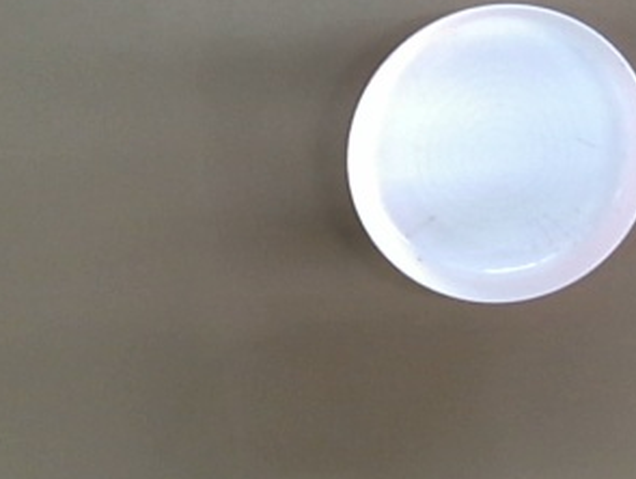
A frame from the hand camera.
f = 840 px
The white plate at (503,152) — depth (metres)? approx. 0.504 metres
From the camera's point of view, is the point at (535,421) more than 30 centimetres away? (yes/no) yes
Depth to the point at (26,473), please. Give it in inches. approx. 23.9 inches
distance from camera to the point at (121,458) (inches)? approx. 23.6 inches
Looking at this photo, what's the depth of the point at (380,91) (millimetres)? approx. 488 millimetres
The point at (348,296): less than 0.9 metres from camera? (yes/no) yes
